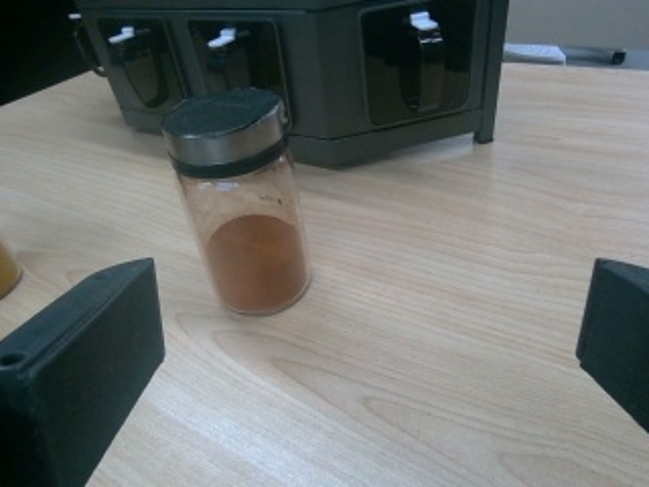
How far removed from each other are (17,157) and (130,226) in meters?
0.228

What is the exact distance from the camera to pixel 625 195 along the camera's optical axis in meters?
0.292

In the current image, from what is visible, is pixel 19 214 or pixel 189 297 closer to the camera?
pixel 189 297

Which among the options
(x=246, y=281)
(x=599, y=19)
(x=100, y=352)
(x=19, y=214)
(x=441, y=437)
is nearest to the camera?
(x=100, y=352)

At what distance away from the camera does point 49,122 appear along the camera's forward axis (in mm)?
533

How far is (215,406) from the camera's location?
0.197 meters

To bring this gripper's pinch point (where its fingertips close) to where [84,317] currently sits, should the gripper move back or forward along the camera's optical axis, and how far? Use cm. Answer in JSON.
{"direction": "back", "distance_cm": 4.4}

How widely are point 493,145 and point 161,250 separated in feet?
0.902

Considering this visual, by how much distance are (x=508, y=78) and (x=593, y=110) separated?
4.54 inches

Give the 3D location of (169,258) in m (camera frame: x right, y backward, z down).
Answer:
(-0.100, -0.287, 0.010)

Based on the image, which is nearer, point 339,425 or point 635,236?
point 339,425

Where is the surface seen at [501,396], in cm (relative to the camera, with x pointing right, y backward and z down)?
(7.6, -18.8, 6.6)

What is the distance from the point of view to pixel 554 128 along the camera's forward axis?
1.238 feet

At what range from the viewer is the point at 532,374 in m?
0.195

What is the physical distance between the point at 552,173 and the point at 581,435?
0.209m

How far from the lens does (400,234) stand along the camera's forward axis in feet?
0.939

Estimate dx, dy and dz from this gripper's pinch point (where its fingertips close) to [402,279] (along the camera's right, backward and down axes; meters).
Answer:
(0.035, -0.140, 0.014)

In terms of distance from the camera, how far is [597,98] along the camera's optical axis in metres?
0.417

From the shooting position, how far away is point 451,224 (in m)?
0.288

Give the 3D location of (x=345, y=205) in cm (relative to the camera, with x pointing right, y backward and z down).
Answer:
(1.6, -31.9, -2.7)

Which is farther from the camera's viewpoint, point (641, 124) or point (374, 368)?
point (641, 124)

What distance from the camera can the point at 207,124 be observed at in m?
0.189

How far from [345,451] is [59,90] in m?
0.690

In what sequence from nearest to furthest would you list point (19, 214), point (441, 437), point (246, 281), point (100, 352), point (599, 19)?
point (100, 352) → point (441, 437) → point (246, 281) → point (19, 214) → point (599, 19)

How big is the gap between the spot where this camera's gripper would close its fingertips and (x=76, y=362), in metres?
0.067

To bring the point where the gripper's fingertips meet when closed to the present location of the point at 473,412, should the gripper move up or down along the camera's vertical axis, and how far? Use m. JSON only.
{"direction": "down", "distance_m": 0.064}
